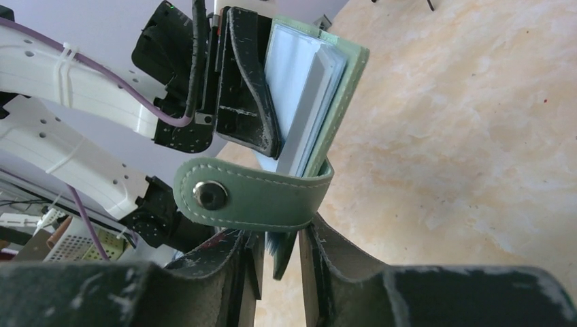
Prompt: Is the green snap strap near (258, 197) less than 2.9 in from the gripper's fingertips? Return JSON.
Response: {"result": true}

